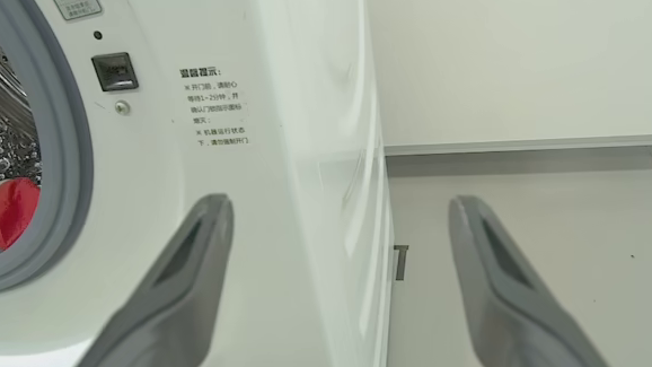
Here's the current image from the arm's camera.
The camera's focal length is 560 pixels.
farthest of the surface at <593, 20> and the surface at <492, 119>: The surface at <492, 119>
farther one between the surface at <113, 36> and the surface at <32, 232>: The surface at <32, 232>
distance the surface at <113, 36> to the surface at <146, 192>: 9.8 centimeters
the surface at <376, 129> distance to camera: 68.2 centimeters
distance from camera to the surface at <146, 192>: 33.9 centimeters
